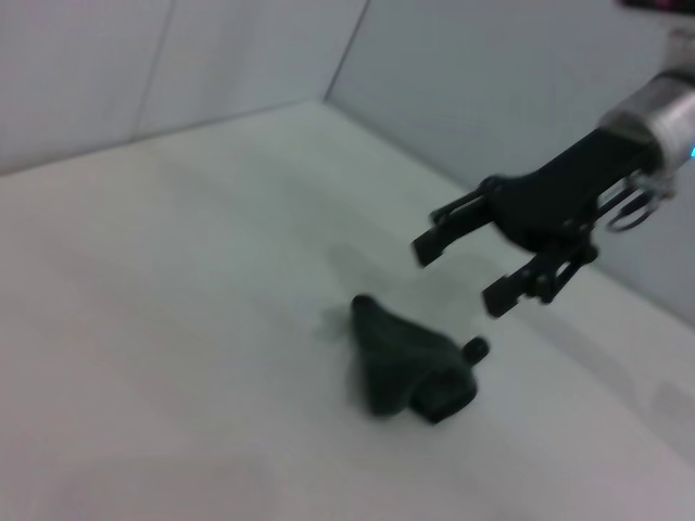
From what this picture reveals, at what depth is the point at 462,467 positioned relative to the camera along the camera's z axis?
1.436 feet

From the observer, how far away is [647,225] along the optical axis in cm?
80.4

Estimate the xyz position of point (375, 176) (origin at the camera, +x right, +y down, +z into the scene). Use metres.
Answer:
(0.041, -0.103, 0.776)

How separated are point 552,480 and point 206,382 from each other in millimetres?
253

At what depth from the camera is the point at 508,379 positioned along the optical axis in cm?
55.0

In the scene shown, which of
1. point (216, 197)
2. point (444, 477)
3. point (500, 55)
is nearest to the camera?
point (444, 477)

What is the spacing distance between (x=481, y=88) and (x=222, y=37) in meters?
0.345

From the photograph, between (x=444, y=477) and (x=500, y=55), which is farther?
(x=500, y=55)

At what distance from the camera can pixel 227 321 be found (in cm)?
45.1

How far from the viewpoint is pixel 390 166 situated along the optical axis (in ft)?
2.710

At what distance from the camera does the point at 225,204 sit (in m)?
0.575

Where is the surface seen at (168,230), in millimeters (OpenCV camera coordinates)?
(-131, -25, 507)

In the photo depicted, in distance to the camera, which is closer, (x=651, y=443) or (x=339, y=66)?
(x=651, y=443)

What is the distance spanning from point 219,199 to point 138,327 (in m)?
0.194

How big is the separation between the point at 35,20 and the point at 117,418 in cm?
25.8

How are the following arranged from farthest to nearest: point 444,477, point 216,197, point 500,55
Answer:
point 500,55 > point 216,197 > point 444,477

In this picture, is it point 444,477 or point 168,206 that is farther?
point 168,206

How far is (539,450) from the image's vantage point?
1.609 feet

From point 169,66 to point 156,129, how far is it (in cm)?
6.6

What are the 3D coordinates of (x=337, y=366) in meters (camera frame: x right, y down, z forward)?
(-0.002, 0.072, 0.464)

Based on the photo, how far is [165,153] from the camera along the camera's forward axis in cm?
60.0

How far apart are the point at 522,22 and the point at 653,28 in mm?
137

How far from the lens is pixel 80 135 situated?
20.79 inches
